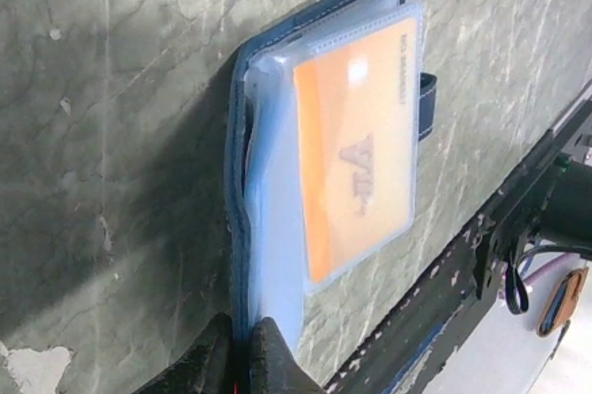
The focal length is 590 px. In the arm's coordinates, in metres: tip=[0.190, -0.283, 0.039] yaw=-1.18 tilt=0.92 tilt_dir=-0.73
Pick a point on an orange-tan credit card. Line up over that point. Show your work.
Orange-tan credit card: at (356, 83)
Spot straight below the gripper: (152, 272)
Offset right in the picture ≈ 0.080 m
Offset up in the picture ≈ 0.042 m
Picture right, in the arm's axes = (cos(yaw), sin(yaw)) = (cos(-1.18), sin(-1.18)) = (0.381, -0.925)
Picture up, in the arm's axes = (-sin(yaw), cos(yaw)) = (0.925, 0.381)
Move = offset right · picture right + offset up · picture up = 0.080 · (0.381, -0.925) + 0.042 · (0.925, 0.381) = (0.069, -0.058) m
Goal = tip + move = (0.190, -0.283) + (0.069, -0.058) = (0.259, -0.341) m
Distance to move = √(0.069² + (-0.058)²) = 0.090 m
Lined up to begin with (within 0.02 m)? 0.090 ≥ 0.02, so no
